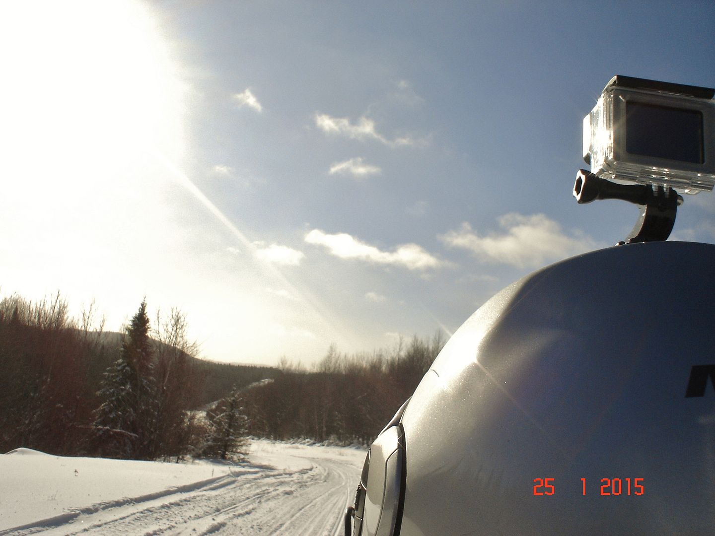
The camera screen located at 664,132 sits 32 cm from the camera.
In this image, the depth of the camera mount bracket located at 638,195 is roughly 32 cm.
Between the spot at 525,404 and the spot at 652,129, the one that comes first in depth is the spot at 525,404.
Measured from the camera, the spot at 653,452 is 21 cm away.
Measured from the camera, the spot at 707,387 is 21 cm away.
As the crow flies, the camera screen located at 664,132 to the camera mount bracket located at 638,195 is 4 cm.
